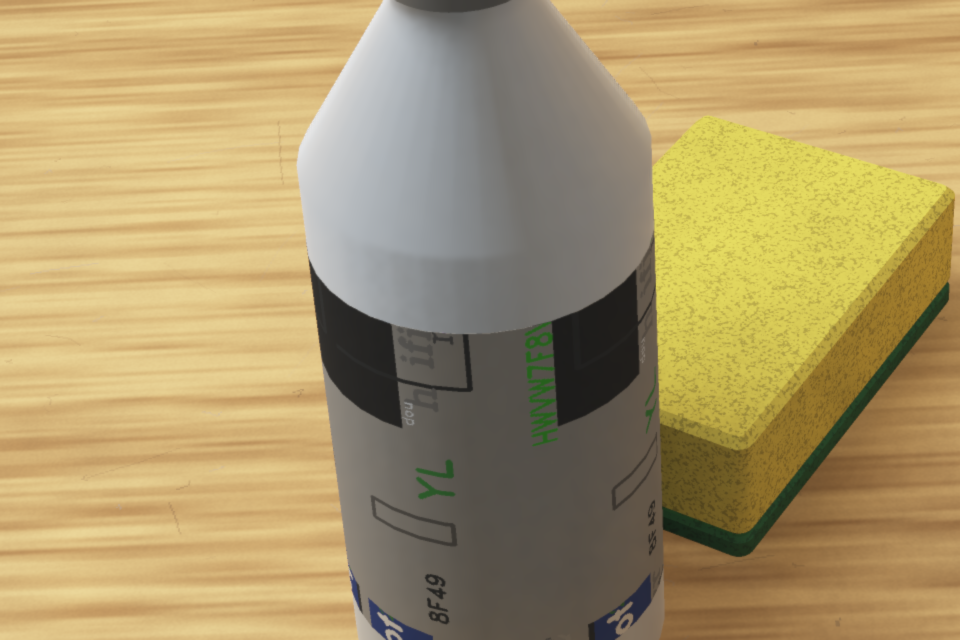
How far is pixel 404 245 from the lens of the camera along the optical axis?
0.47m

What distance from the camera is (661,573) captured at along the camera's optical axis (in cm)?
54.9

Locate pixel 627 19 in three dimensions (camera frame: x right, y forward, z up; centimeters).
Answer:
(4.2, 74.8, 8.5)

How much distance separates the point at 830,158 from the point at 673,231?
0.153ft

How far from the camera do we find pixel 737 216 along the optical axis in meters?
0.61

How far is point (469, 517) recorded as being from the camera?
50.5cm

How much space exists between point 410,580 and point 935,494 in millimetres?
132

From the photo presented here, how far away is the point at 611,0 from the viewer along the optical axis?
2.481ft

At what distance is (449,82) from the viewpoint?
461 mm

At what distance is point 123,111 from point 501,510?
0.26 meters

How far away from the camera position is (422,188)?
18.32 inches

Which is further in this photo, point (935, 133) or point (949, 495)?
point (935, 133)

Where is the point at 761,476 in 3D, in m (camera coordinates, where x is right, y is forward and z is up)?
(0.060, 0.565, -0.033)

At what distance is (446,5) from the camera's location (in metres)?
0.46

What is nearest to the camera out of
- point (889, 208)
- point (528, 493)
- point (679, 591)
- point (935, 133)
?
point (528, 493)

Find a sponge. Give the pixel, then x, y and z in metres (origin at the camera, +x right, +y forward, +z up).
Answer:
(778, 314), at (0.066, 0.585, 0.001)

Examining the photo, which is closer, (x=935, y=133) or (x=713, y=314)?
(x=713, y=314)

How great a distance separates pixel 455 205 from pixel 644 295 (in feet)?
0.16
